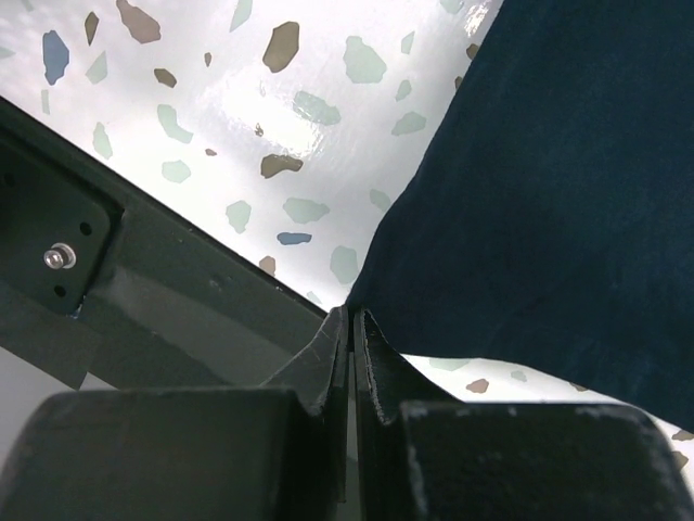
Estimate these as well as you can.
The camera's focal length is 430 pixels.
> distance camera the point at x=159, y=45
About 7.0 inches.
> Range to the point at x=140, y=116?
About 7.4 inches.
> The point at x=241, y=94 is it farther from camera than the point at x=528, y=388? Return a boolean.
False
